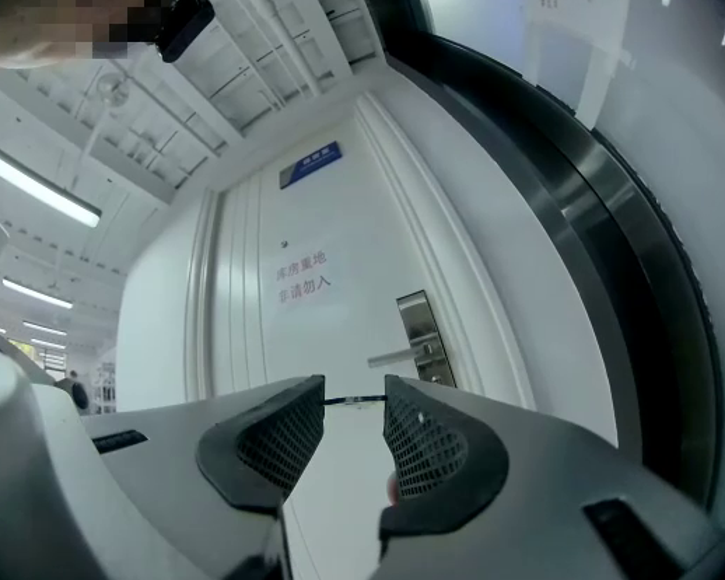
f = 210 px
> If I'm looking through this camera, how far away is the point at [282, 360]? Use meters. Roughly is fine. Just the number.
0.55
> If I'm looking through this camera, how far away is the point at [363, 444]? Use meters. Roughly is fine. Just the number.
0.43
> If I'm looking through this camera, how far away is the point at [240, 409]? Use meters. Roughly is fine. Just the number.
0.06
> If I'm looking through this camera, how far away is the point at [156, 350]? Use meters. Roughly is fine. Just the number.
0.73
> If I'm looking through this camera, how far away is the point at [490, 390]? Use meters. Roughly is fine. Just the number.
0.35
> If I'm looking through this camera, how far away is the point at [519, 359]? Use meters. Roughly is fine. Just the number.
0.33
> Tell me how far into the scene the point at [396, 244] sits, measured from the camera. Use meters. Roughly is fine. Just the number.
0.53
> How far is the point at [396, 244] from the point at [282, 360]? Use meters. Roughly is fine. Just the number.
0.44
